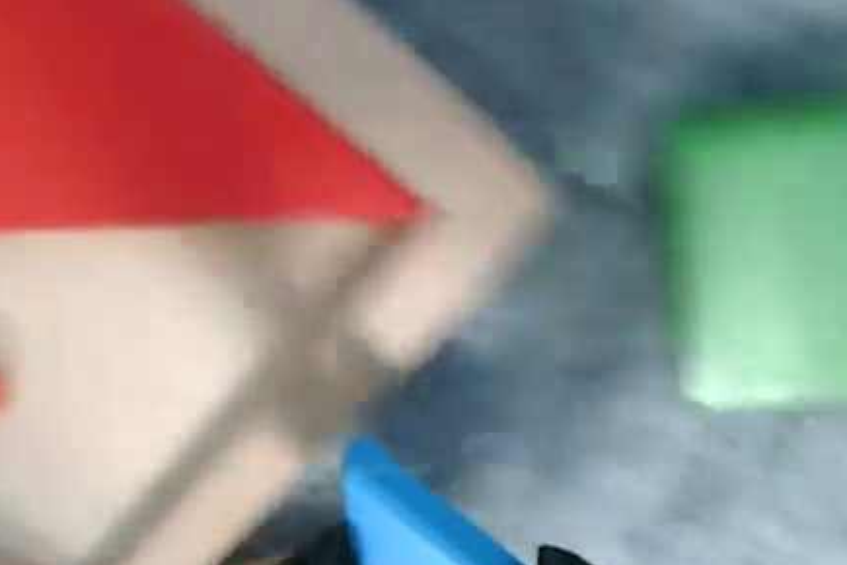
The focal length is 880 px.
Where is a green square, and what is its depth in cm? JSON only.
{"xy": [832, 244], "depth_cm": 10.0}
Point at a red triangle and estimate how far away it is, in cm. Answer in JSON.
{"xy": [30, 84], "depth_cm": 9.8}
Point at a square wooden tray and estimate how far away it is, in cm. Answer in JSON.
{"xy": [185, 361], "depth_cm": 12.5}
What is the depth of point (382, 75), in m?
0.096
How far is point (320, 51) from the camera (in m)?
0.095
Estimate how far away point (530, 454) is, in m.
0.131
